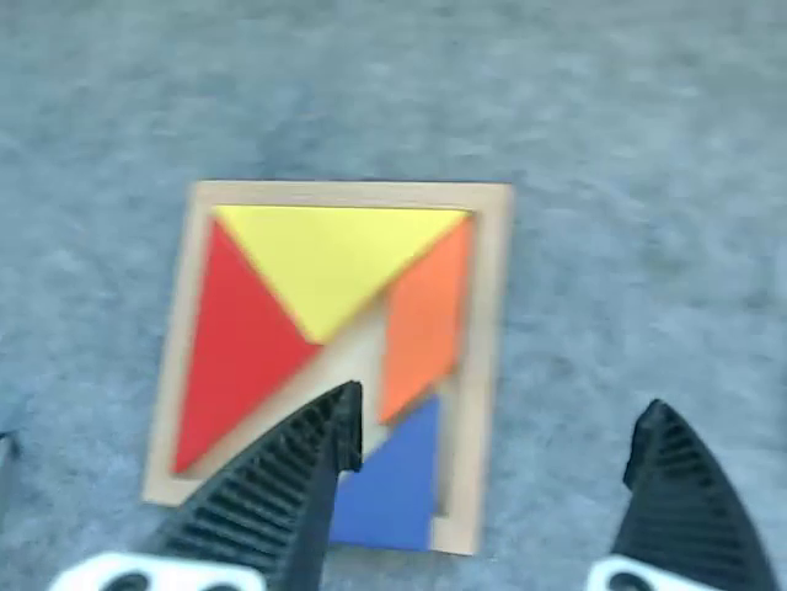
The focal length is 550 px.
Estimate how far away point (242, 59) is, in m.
0.230
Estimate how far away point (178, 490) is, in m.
0.198
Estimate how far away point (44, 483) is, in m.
0.218
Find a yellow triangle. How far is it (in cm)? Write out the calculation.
Pixel: (331, 257)
Edges: (338, 327), (341, 209)
Apparent size = sqrt((341 - 338)^2 + (327 - 209)^2) = 118 px
Real size: about 4.3 cm
Distance = focal length * real size / apparent size = 550 * 4.3 / 118 = 20.0 cm
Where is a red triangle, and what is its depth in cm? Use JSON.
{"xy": [234, 346], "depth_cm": 19.9}
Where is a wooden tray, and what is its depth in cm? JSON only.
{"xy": [352, 192], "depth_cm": 20.1}
